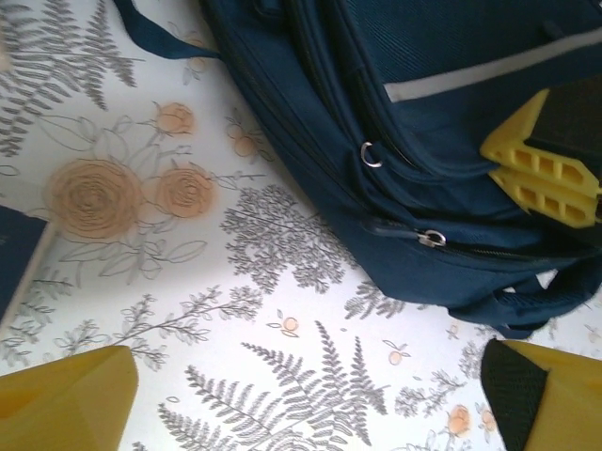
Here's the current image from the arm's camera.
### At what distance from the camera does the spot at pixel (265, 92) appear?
17 centimeters

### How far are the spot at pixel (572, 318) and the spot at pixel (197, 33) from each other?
35 centimeters

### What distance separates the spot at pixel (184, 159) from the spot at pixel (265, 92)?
6 centimeters

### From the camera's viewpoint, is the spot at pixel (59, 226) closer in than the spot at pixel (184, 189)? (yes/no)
yes

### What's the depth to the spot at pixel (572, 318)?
30 centimeters

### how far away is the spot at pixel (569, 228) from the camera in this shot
18 centimeters

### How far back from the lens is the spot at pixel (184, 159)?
19 centimeters

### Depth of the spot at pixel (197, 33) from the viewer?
21 centimeters

